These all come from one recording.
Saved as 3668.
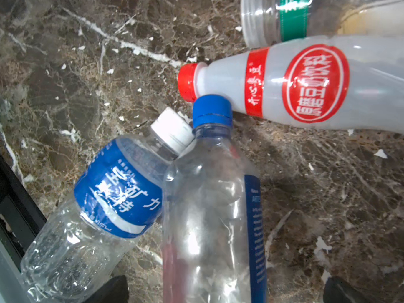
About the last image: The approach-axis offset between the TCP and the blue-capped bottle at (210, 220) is 2.6 cm.
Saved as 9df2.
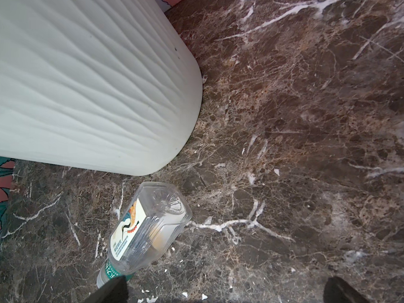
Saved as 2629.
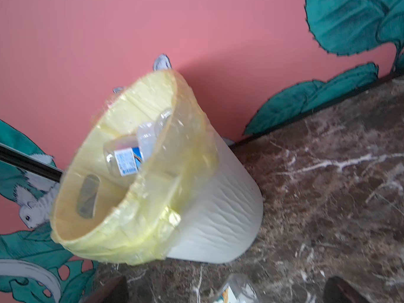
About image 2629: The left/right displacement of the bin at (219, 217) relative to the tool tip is 0.4 cm left.
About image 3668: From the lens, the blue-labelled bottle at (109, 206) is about 13.2 cm away.
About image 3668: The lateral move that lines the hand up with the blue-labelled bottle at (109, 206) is 7.5 cm left.
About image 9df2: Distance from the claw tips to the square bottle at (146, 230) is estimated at 14.3 cm.
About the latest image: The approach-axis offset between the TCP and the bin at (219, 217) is 18.8 cm.
